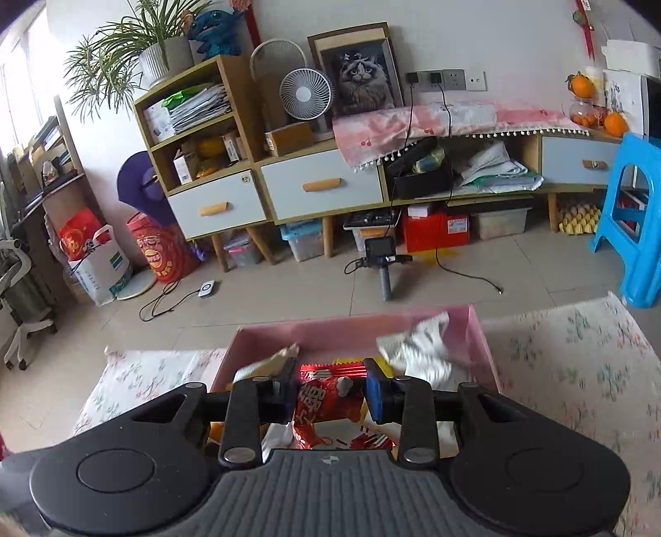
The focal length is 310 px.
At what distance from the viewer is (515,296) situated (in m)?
0.759

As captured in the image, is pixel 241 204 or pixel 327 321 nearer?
pixel 327 321

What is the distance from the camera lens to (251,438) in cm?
6.2

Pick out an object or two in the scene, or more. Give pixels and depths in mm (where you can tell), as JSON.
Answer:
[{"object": "blue plastic stool", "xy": [636, 231]}, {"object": "red snack packet", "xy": [326, 403], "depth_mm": 118}]

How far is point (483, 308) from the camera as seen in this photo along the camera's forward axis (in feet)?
2.494

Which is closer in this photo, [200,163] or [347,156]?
[347,156]

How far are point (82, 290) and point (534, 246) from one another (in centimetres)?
224.0

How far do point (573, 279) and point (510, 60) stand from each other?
0.832 meters

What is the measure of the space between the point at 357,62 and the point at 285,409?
1.147m

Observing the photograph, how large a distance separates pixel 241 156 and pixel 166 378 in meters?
0.910

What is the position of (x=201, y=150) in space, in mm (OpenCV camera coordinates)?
(-499, -539, 1006)

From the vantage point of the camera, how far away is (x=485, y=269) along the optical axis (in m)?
0.873

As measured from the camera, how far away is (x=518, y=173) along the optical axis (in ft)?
2.603

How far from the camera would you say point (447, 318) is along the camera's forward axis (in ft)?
0.908

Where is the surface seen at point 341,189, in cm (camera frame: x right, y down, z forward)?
(2.7, -32.2, 92.6)

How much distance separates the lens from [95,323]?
1228mm

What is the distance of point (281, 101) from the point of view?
88.1 centimetres

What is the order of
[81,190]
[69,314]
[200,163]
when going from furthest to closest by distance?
[69,314] → [81,190] → [200,163]
